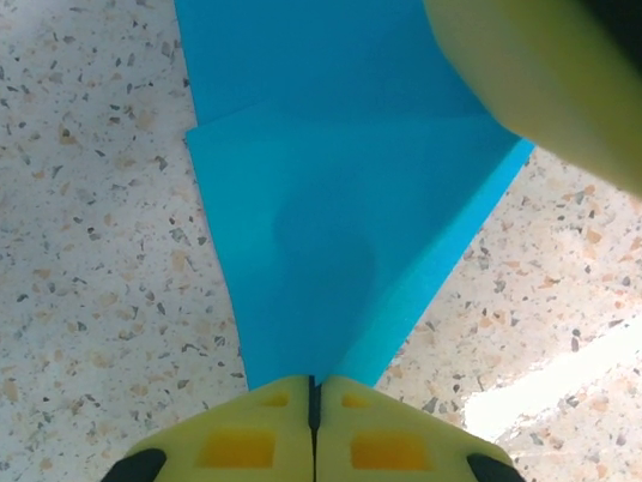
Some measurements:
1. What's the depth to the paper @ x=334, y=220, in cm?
Maybe 11.0 cm.
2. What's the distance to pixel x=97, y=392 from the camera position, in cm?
Close to 11.3 cm.
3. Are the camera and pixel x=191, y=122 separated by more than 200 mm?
no
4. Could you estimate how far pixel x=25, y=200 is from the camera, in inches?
Close to 4.5 in.
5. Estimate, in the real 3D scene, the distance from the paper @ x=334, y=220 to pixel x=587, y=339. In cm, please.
Approximately 6.3 cm.
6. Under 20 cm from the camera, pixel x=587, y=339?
yes
